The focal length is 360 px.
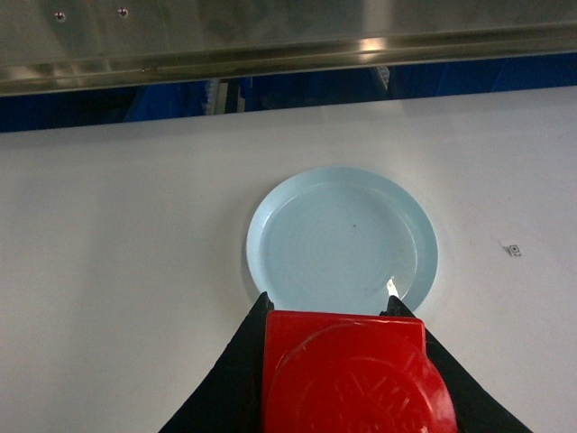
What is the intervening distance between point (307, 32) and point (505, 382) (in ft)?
1.180

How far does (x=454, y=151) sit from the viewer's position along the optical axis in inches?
17.05

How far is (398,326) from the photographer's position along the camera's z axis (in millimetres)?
71

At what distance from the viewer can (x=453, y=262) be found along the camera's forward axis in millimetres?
356

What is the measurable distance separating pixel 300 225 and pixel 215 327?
5.12 inches

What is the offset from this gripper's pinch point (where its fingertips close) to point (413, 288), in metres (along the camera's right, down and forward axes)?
(0.101, 0.038, 0.236)

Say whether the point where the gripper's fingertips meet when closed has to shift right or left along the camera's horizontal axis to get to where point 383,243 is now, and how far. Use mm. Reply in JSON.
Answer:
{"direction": "right", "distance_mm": 79}

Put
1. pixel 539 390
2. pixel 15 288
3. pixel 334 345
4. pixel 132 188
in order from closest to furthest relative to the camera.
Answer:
pixel 334 345, pixel 539 390, pixel 15 288, pixel 132 188

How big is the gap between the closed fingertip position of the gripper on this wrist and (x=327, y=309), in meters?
0.235

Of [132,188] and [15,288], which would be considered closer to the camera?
[15,288]

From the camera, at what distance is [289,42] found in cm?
35.6

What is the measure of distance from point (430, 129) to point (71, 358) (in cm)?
45.8

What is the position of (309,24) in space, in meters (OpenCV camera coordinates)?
(0.013, -0.188, 0.340)

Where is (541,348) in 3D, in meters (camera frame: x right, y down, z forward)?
(0.214, 0.109, 0.313)

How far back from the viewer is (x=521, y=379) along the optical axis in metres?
0.300

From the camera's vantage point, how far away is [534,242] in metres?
0.368

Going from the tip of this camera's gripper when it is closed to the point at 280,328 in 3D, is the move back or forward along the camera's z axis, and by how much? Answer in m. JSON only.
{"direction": "back", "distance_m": 0.031}

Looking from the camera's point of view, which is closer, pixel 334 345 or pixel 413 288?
pixel 334 345

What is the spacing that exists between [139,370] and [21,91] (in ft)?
1.030

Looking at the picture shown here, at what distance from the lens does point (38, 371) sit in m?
0.311

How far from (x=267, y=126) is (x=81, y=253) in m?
0.256

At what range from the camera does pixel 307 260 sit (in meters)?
0.357

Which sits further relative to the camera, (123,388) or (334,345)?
(123,388)

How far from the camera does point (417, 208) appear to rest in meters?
0.371

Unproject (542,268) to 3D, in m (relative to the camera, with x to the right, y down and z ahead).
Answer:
(0.241, 0.044, 0.352)

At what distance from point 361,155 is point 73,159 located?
34.9 centimetres

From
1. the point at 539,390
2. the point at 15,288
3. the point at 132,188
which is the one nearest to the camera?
the point at 539,390
